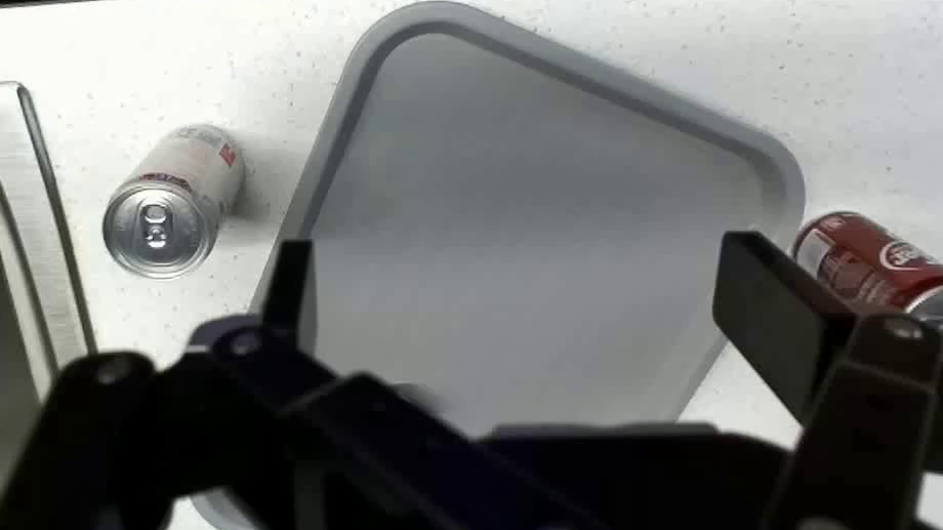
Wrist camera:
the can at (170, 203) how wide Answer: 50 millimeters.
Please compare the grey tray at (526, 191) and the can at (170, 203) and say which is nearer to the camera. Answer: The can.
